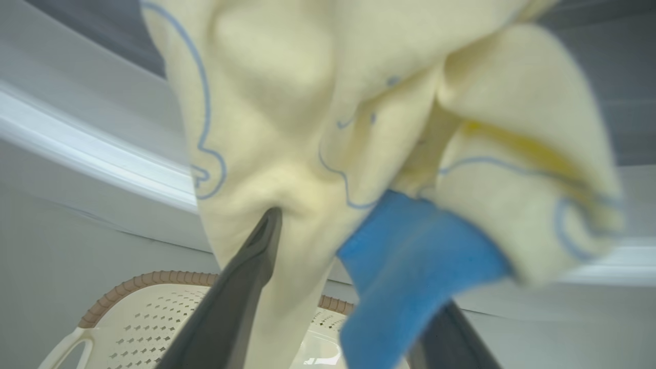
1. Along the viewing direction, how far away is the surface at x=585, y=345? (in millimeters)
about 369 millimeters
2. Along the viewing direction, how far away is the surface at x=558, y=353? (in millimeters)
about 357 millimeters
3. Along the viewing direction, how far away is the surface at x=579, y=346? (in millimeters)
about 367 millimeters
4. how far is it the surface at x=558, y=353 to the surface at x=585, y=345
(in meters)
about 0.060 meters
